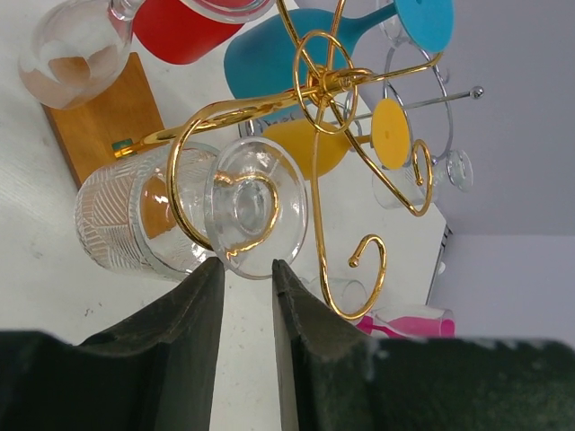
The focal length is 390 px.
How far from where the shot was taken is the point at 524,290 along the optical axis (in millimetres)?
952

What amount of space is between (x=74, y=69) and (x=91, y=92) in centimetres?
3.0

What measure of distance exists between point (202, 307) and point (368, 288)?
753 millimetres

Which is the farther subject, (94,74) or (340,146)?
(340,146)

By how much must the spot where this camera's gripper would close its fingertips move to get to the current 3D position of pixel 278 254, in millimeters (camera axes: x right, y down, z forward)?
(12, -3, 7)

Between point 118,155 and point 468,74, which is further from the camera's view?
point 468,74

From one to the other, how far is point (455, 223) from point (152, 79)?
2.956ft

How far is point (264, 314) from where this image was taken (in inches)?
23.94

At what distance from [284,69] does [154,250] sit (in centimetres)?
20.8

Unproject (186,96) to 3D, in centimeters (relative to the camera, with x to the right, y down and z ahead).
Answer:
(-13.7, -16.0, 51.7)

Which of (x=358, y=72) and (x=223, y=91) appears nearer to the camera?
(x=358, y=72)

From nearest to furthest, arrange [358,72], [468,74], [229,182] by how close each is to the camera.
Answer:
1. [229,182]
2. [358,72]
3. [468,74]

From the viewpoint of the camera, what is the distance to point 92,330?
42.3cm

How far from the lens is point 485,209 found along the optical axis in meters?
0.999

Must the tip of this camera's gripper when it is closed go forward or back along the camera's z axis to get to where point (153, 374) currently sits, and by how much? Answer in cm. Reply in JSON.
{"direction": "back", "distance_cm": 9.5}

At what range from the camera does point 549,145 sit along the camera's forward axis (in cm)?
75.5

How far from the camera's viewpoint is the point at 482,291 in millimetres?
1008

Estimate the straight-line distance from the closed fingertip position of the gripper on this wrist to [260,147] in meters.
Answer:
0.047

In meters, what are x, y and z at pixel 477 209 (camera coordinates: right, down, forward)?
(0.478, -0.014, 1.011)

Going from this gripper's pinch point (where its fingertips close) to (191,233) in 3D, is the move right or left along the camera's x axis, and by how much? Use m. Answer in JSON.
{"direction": "left", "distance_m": 0.020}

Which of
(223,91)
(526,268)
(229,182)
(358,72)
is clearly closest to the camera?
(229,182)

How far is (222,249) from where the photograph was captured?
13.7 centimetres

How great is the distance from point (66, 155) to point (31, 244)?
100mm

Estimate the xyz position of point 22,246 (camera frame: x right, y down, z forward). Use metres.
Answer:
(-0.271, 0.032, 0.377)

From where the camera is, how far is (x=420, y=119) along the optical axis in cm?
82.0

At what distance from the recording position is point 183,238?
15.8cm

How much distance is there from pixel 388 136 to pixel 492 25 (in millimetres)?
335
